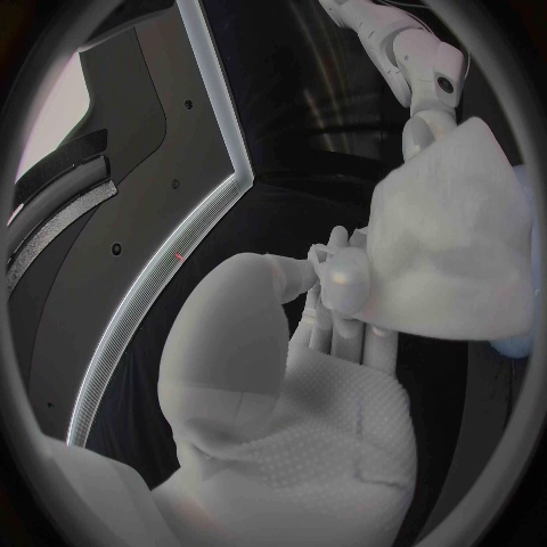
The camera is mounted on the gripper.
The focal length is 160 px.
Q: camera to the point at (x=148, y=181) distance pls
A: About 80.9 cm from the camera.
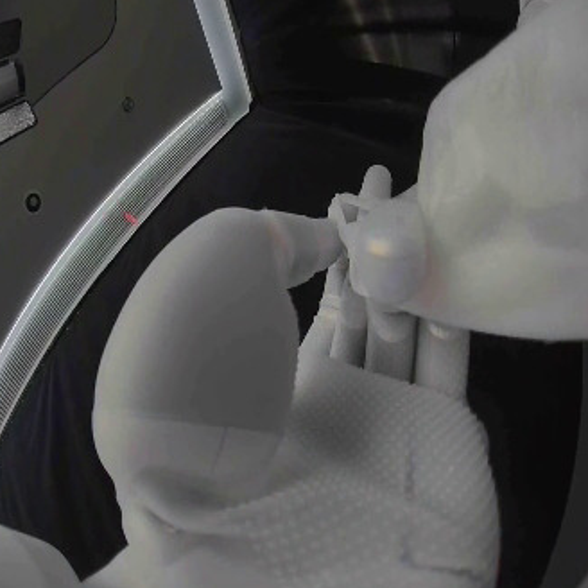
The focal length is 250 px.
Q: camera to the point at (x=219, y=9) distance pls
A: About 96.2 cm from the camera.
